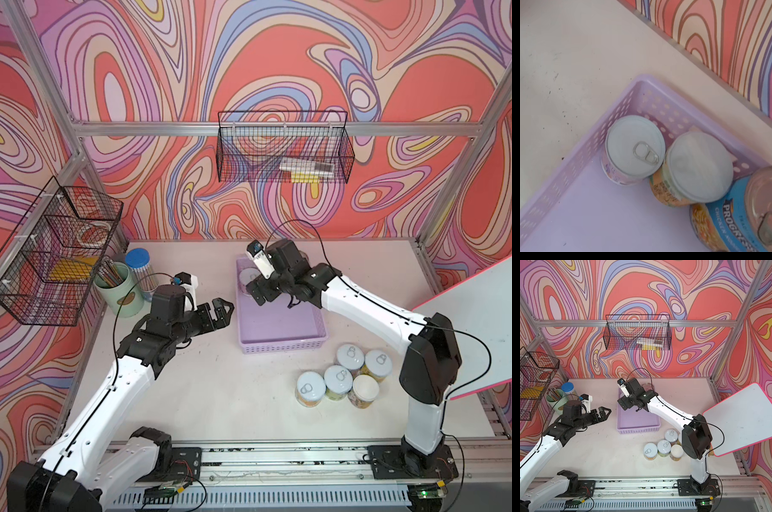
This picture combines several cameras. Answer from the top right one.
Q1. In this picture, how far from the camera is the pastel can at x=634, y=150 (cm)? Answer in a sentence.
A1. Seen from the camera, the pastel can at x=634, y=150 lies at a depth of 25.7 centimeters.

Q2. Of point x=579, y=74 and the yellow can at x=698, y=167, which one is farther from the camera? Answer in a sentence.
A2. In this photo, of the yellow can at x=698, y=167 and point x=579, y=74, the more distant one is point x=579, y=74.

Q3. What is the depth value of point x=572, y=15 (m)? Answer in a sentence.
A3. The estimated depth of point x=572, y=15 from the camera is 0.401 meters.

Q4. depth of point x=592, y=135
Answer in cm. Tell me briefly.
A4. The camera is separated from point x=592, y=135 by 24.2 centimeters.

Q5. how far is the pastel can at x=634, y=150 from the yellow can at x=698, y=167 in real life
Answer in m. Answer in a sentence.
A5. The straight-line distance between the yellow can at x=698, y=167 and the pastel can at x=634, y=150 is 0.075 meters.

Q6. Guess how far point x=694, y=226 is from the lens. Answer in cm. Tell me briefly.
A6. The z-distance from the camera to point x=694, y=226 is 29.8 centimeters.

